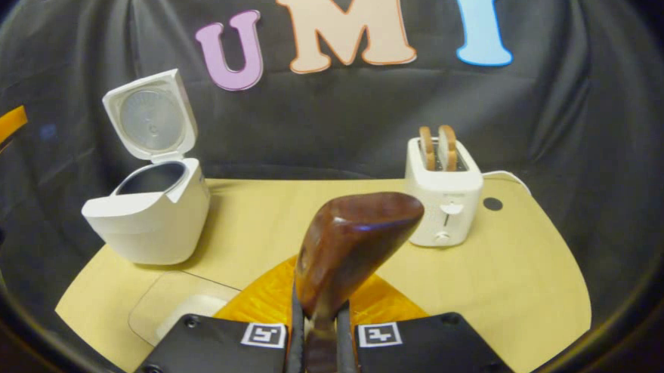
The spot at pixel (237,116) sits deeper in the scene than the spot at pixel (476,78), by 232 mm.
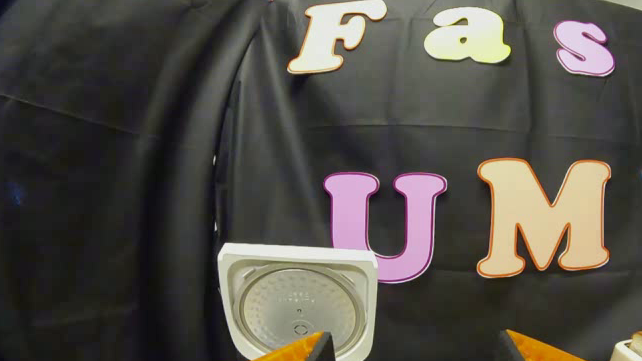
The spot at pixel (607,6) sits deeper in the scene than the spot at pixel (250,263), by 177 mm.
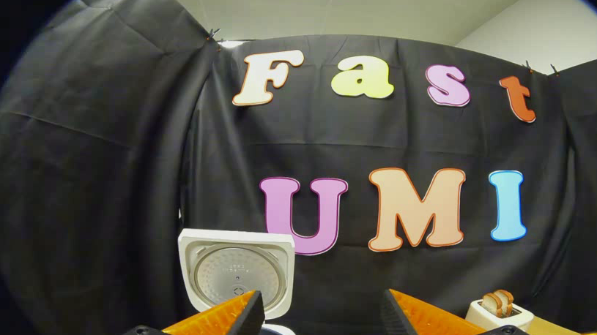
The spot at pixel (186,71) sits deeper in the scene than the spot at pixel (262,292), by 404 mm.
